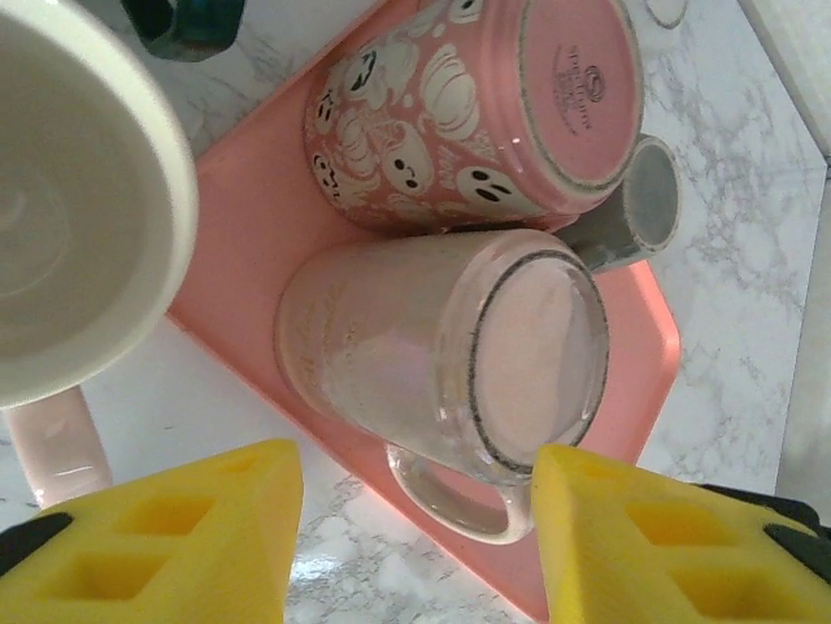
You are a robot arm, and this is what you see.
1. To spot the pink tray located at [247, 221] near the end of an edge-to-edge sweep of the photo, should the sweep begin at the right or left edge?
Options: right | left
right
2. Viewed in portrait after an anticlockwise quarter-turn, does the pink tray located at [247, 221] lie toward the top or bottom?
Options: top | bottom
bottom
